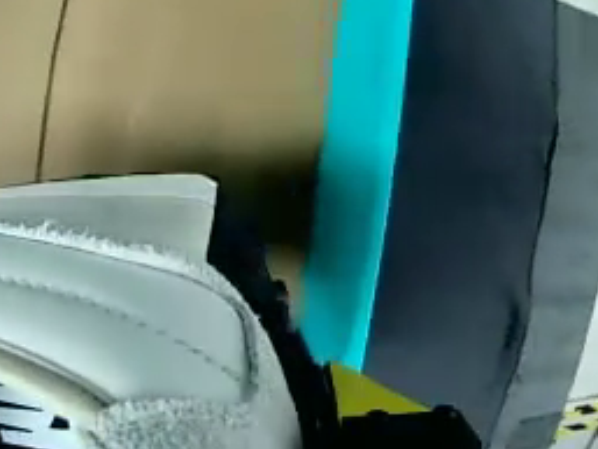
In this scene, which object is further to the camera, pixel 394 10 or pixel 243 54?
pixel 243 54

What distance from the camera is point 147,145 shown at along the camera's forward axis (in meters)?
0.339

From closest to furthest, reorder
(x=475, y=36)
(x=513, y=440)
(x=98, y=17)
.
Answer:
1. (x=98, y=17)
2. (x=475, y=36)
3. (x=513, y=440)

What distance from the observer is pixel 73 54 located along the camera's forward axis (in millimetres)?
318

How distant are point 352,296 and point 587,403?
1.663 meters

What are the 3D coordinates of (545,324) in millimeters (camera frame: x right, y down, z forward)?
(241, 102, 431)

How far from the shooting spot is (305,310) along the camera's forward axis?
1.191 ft

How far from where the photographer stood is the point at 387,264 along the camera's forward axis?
0.389m

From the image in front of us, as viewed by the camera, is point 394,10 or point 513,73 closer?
point 394,10

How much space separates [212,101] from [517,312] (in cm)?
32.8

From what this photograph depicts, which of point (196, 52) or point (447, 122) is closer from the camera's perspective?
point (196, 52)

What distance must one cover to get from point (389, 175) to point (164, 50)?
0.199 metres

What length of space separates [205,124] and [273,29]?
87mm

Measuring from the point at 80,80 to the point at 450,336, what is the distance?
36.8 cm

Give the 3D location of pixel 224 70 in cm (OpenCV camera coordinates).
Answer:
(-5.4, -11.1, 33.9)

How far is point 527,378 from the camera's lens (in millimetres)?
437

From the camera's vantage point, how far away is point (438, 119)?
37.8 cm

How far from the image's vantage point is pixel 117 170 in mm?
338

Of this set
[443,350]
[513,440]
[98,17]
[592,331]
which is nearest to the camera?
[98,17]

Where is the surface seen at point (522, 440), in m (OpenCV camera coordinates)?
(0.239, 0.237, 0.453)

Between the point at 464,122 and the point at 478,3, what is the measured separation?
106mm

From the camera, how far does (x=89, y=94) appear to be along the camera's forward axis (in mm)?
325

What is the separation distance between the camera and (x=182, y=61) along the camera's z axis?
1.093 feet
